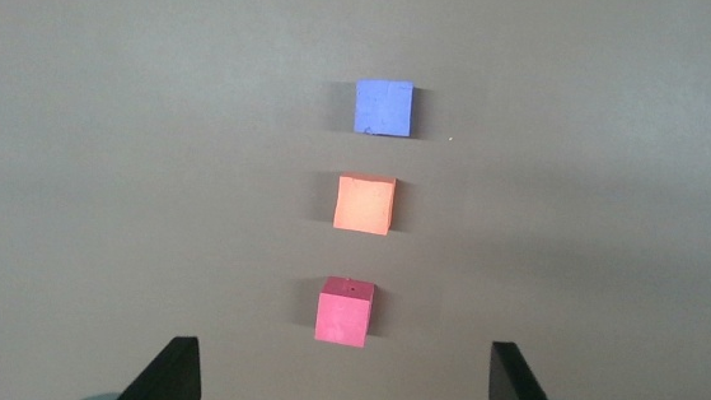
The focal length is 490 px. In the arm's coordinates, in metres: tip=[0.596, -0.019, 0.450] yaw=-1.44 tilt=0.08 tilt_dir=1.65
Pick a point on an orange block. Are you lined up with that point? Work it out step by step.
Orange block: pixel (365, 195)
Spot straight below the gripper: (397, 201)
Error right in the image ~ -0.033 m
Error up in the image ~ 0.014 m
Image right, in the arm's axes = (cos(yaw), sin(yaw)) = (cos(-1.44), sin(-1.44)) = (0.130, -0.991)
Image up, in the arm's axes = (-sin(yaw), cos(yaw)) = (0.991, 0.130)
Move = error right * image right + error up * image up = -0.033 * (0.130, -0.991) + 0.014 * (0.991, 0.130) = (0.010, 0.035) m
New position = tip + move = (0.596, -0.019) + (0.010, 0.035) = (0.606, 0.016) m
Length of the move = sqrt(0.010**2 + 0.035**2) = 0.036 m
Lined up (within 0.02 m)? 0.036 >= 0.02, so no
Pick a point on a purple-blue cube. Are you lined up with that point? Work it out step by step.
Purple-blue cube: pixel (382, 101)
Spot straight below the gripper: (397, 201)
Error right in the image ~ -0.012 m
Error up in the image ~ 0.119 m
Image right, in the arm's axes = (cos(yaw), sin(yaw)) = (cos(-1.44), sin(-1.44)) = (0.130, -0.991)
Image up, in the arm's axes = (-sin(yaw), cos(yaw)) = (0.991, 0.130)
Move = error right * image right + error up * image up = -0.012 * (0.130, -0.991) + 0.119 * (0.991, 0.130) = (0.116, 0.027) m
New position = tip + move = (0.596, -0.019) + (0.116, 0.027) = (0.712, 0.008) m
Length of the move = sqrt(0.116**2 + 0.027**2) = 0.119 m
Lined up (within 0.02 m)? 0.119 >= 0.02, so no
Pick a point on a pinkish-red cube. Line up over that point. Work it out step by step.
Pinkish-red cube: pixel (345, 298)
Spot straight below the gripper: (397, 201)
Error right in the image ~ -0.061 m
Error up in the image ~ -0.107 m
Image right, in the arm's axes = (cos(yaw), sin(yaw)) = (cos(-1.44), sin(-1.44)) = (0.130, -0.991)
Image up, in the arm's axes = (-sin(yaw), cos(yaw)) = (0.991, 0.130)
Move = error right * image right + error up * image up = -0.061 * (0.130, -0.991) + (-0.107) * (0.991, 0.130) = (-0.114, 0.047) m
New position = tip + move = (0.596, -0.019) + (-0.114, 0.047) = (0.482, 0.028) m
Length of the move = sqrt((-0.114)**2 + 0.047**2) = 0.123 m
Lined up to begin with (within 0.02 m)? 0.123 >= 0.02, so no
